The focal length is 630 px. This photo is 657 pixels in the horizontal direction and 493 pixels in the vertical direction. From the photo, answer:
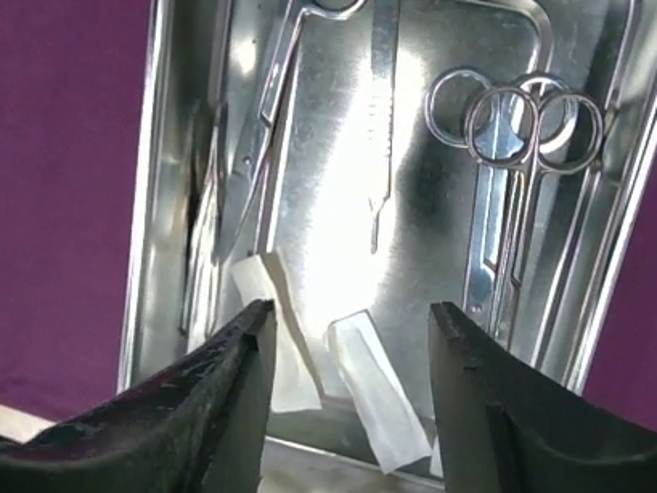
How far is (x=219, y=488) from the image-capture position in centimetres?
8.3

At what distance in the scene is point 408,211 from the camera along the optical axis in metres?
0.239

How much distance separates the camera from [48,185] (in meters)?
0.274

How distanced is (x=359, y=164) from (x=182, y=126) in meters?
0.068

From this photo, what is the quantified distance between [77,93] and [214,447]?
0.712 ft

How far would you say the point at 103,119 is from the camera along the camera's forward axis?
0.852 feet

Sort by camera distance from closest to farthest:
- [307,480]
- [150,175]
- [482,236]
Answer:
[150,175]
[482,236]
[307,480]

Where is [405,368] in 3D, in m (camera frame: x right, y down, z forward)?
(0.032, 0.049, 0.256)

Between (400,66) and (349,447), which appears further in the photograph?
(349,447)

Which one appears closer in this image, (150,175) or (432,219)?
(150,175)

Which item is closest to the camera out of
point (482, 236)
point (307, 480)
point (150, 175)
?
point (150, 175)

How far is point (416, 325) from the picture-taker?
0.251 meters

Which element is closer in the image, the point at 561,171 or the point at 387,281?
the point at 561,171

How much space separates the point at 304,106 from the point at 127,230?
94 millimetres

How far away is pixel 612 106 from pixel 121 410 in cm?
19.1

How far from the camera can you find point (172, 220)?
0.240m

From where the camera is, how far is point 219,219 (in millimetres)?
256

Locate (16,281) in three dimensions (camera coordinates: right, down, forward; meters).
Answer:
(-0.139, 0.016, 0.290)

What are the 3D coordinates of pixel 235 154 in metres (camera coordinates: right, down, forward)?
(-0.036, -0.036, 0.249)

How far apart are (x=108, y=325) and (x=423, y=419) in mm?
143

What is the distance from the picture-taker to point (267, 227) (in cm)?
25.4

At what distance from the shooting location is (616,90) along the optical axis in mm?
209

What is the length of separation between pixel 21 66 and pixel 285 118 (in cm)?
11.4
